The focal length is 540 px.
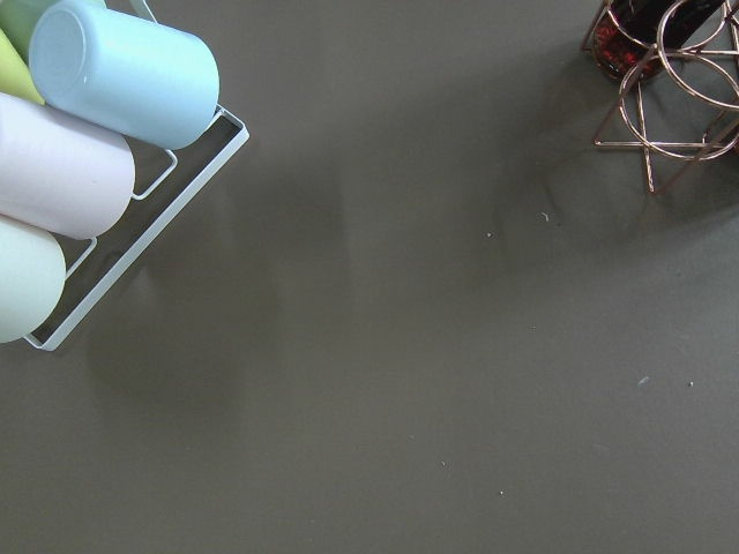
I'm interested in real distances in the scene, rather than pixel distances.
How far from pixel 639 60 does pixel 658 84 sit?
0.044 m

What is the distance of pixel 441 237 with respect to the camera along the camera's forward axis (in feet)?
1.358

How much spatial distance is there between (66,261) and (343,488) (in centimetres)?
27.5

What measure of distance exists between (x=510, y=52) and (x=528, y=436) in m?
0.314

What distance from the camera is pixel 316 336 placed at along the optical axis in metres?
0.397

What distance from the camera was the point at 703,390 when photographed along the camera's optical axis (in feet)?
1.233

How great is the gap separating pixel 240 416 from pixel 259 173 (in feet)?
0.624

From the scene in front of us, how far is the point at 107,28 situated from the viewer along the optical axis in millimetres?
291

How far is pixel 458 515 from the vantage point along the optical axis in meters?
0.360

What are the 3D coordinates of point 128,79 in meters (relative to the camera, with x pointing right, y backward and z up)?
(-0.135, -0.299, 0.112)

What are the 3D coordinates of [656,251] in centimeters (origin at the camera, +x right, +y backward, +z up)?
(21.6, -40.5, 2.2)

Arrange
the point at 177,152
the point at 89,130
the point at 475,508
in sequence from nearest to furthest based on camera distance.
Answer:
the point at 89,130
the point at 475,508
the point at 177,152

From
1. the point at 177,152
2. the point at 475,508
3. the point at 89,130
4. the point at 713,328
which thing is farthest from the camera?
the point at 177,152

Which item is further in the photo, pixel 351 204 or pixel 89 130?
pixel 351 204

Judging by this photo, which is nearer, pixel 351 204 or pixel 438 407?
pixel 438 407

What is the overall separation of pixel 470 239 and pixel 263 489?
0.771ft

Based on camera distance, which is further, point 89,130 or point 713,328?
point 713,328

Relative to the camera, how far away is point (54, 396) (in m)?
0.392

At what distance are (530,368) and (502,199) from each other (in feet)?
0.435

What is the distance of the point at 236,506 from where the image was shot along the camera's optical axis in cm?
36.7

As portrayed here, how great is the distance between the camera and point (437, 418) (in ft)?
1.239

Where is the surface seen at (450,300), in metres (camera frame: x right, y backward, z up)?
(0.060, -0.400, -0.015)

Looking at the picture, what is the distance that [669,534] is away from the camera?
352 millimetres
